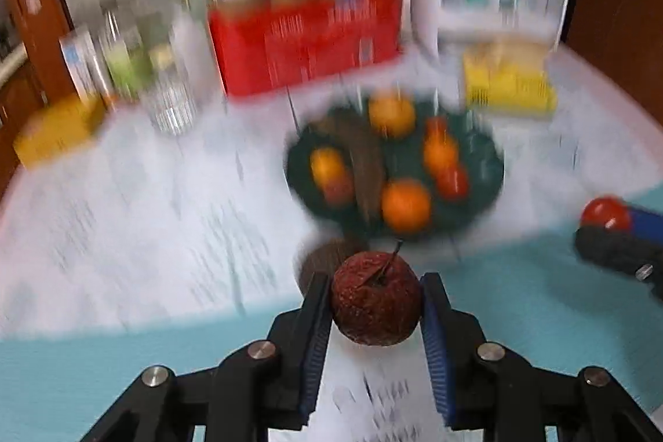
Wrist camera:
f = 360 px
Prompt: Is the breadth of the dark green fruit bowl smaller than 10 cm? Answer yes or no.
Response: No

Prompt: Depth of the wrinkled dark-red fruit from the viewer, in centimeters?
Response: 10.5 cm

Prompt: Let me know the depth of the table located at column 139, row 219. (Unit: centimeters)
Response: 35.4 cm

